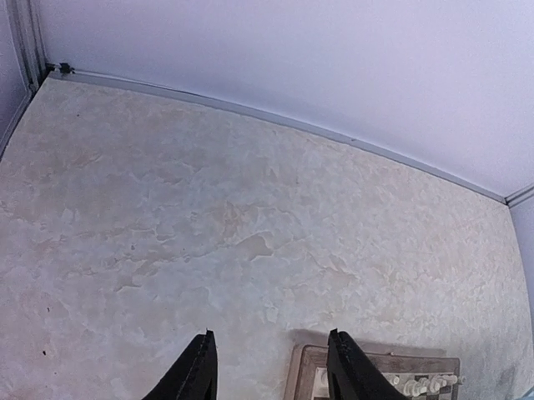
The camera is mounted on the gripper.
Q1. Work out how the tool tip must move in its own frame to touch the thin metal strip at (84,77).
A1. left 10.6 in / up 3.8 in / forward 13.2 in

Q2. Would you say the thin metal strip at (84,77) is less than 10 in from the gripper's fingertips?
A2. no

